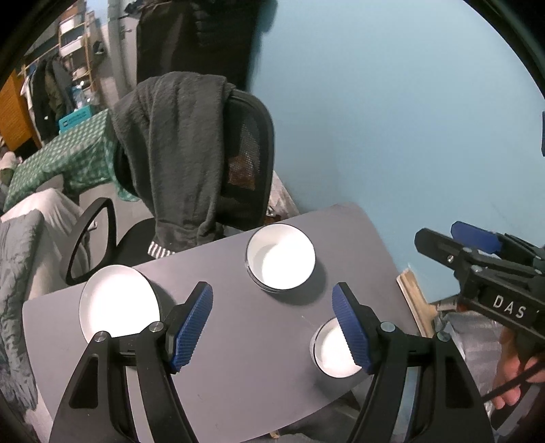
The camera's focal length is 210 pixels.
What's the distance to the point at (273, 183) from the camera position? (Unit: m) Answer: 0.919 m.
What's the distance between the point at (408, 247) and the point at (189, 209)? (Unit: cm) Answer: 54.0 cm.
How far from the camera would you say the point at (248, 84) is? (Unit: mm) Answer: 808 mm.
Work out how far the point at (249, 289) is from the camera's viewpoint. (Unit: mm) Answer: 359 mm.
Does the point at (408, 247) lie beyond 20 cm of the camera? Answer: Yes.
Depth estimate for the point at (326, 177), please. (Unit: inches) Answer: 23.2 in.
